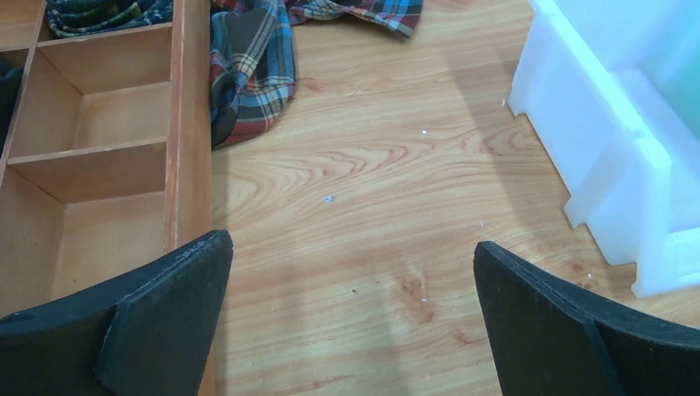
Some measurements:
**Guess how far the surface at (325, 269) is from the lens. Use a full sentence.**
Measured from the camera, the surface at (325, 269) is 24.1 cm away.

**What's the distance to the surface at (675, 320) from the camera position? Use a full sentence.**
The distance from the camera to the surface at (675, 320) is 21.4 cm.

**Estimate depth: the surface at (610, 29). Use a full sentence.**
The surface at (610, 29) appears at a camera distance of 27.7 cm.

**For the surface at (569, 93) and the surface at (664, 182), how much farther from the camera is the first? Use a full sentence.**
The offset in depth of the surface at (569, 93) relative to the surface at (664, 182) is 5.5 cm.

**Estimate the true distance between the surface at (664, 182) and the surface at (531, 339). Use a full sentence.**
The segment joining the surface at (664, 182) and the surface at (531, 339) has a length of 12.4 cm.

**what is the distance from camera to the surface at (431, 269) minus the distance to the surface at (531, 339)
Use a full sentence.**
Subtracting the depth of the surface at (531, 339) from that of the surface at (431, 269) gives 13.6 cm.

